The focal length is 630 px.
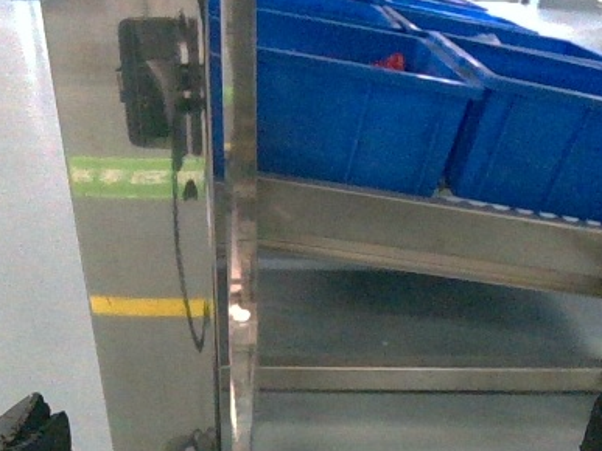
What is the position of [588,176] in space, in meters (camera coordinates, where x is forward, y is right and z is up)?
(0.895, 0.399, 0.067)

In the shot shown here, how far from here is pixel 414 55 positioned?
1.096m

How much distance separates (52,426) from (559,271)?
90.9 cm

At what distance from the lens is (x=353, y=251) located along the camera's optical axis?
86.4 cm

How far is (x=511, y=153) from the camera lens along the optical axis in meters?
0.868

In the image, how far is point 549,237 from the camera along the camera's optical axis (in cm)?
87.6

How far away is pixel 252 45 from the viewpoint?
65.3 centimetres

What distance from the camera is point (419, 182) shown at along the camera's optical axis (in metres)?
0.879

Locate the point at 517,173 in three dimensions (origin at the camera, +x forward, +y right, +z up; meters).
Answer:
(0.883, 0.297, 0.071)

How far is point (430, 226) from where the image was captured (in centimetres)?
85.5

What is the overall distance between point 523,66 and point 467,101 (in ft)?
1.248

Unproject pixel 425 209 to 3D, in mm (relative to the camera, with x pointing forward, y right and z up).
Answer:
(844, 164, 21)

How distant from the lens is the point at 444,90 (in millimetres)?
815

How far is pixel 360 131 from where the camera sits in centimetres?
83.9
